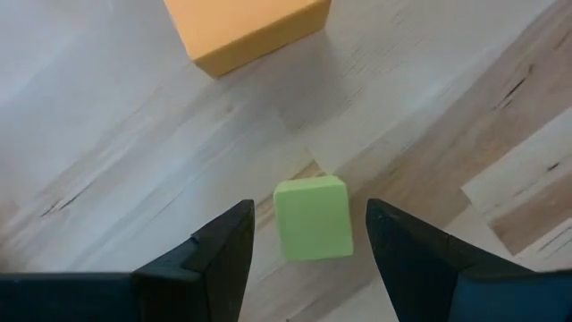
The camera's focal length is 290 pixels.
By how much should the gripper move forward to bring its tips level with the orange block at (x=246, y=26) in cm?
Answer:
2.7
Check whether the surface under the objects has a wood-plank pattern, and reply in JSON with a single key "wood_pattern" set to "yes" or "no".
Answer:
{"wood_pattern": "yes"}
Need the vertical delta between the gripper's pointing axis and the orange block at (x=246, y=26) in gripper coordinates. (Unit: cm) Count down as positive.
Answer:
-6.7
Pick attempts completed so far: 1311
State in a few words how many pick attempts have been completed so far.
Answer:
1311 pick attempts
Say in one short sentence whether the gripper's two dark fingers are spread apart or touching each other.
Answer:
The gripper's fingers are spread apart.
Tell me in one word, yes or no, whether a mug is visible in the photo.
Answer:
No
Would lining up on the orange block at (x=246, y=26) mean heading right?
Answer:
No
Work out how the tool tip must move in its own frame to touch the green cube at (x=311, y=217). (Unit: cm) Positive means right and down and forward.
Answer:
-0.1, +0.3, +0.3
